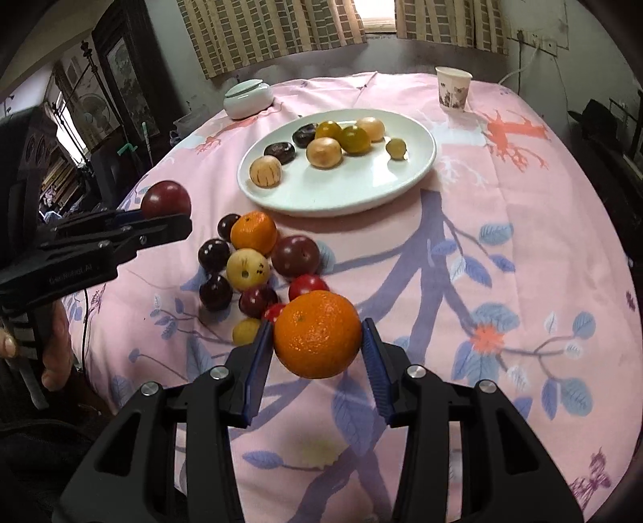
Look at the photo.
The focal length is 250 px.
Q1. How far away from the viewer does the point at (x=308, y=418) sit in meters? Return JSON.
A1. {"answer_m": 0.145}

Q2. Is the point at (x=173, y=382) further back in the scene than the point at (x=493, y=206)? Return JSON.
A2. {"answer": false}

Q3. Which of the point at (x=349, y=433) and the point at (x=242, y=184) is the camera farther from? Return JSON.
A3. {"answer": "point at (x=242, y=184)"}

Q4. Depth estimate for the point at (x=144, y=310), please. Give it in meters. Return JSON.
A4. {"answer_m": 0.238}

